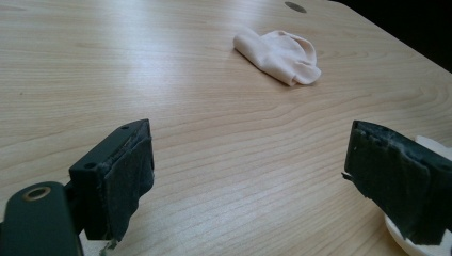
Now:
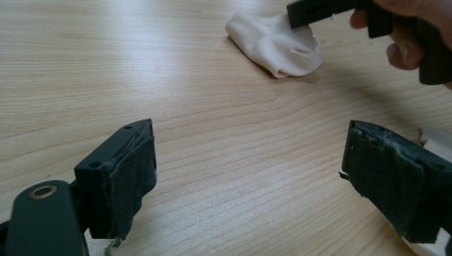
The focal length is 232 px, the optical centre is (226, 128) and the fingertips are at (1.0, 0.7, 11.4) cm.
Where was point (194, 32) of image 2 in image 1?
[200, 43]
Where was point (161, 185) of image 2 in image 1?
[171, 186]
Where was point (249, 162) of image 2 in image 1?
[252, 166]
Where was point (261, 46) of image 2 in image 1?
[271, 58]
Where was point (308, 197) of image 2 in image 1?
[307, 200]
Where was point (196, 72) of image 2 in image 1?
[203, 80]
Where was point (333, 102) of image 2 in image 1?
[330, 111]
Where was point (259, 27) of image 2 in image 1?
[265, 39]
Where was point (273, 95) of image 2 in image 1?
[274, 103]
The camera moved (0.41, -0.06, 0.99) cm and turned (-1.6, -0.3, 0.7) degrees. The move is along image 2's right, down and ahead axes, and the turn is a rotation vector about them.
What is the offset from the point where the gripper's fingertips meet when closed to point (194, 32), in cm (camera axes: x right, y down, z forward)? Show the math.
In image 1: (200, 43)
Lens distortion: small
Without the rotation = (200, 43) rotated by (1.6, 0.3, -0.7) degrees = (200, 36)
Shift in x = 200 - 194 = 6 px, too small to triangulate
Depth ≈ 23.5 cm
Right of the camera = (x - centre x) * depth / focal length = (194 - 226) * 23.5 / 232 = -3.2 cm
Down from the camera = (y - centre y) * depth / focal length = (32 - 128) * 23.5 / 232 = -9.7 cm
From the fingertips = (right, down, depth) - fingertips = (-3.2, -9.7, 23.5) - (1.0, 0.7, 11.4) = (-4.2, -10.4, 12.1) cm
Between the fingers? no
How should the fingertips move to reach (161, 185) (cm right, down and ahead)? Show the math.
In image 1: (171, 186)
Lens distortion: small
Without the rotation = (171, 186) rotated by (1.6, 0.3, -0.7) degrees = (173, 180)
Shift in x = 173 - 161 = 12 px
Pixels from centre = 173 - 226 = -53 px
Depth = (focal length * move right - pixels from centre * move ahead) / shift = (232 * 0.41 - (-53) * 0.99) / 12 = (95.12 - (-52.47)) / 12 = 147.59 / 12 = 12.3 cm
Right of the camera = (x - centre x) * depth / focal length = (161 - 226) * 12.3 / 232 = -3.4 cm
Down from the camera = (y - centre y) * depth / focal length = (185 - 128) * 12.3 / 232 = 3.0 cm
From the fingertips = (right, down, depth) - fingertips = (-3.4, 3.0, 12.3) - (1.0, 0.7, 11.4) = (-4.4, 2.3, 0.9) cm
Between the fingers? no
